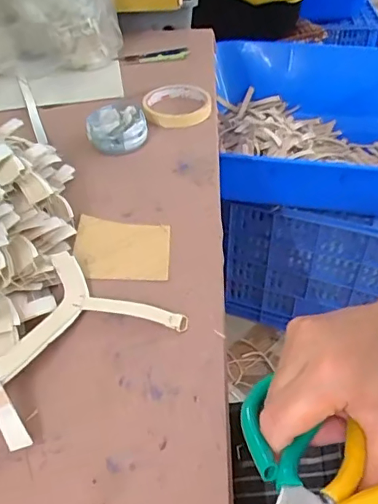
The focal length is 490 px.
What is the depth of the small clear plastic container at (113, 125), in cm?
59.0
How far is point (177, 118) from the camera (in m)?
0.631
